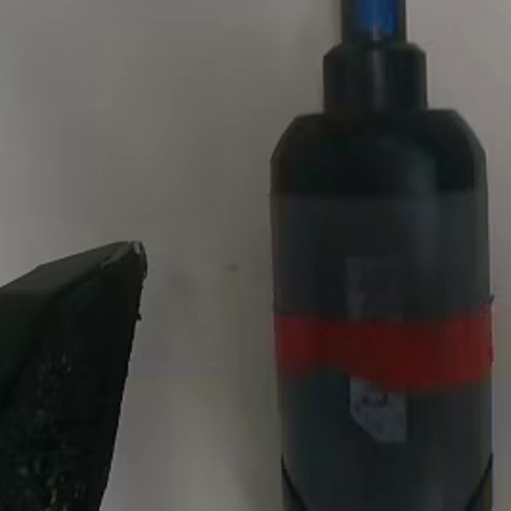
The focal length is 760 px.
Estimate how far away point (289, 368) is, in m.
0.104
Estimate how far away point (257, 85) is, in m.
0.128
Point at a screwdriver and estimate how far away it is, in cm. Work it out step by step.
Pixel: (381, 311)
Edge pixels: (274, 302), (491, 294)
Apparent size = sqrt((491 - 274)^2 + (302 - 294)^2) = 217 px
True size: about 3.1 cm
Depth = focal length * true size / apparent size = 760 * 3.1 / 217 = 10.9 cm
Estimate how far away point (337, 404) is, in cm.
10.0
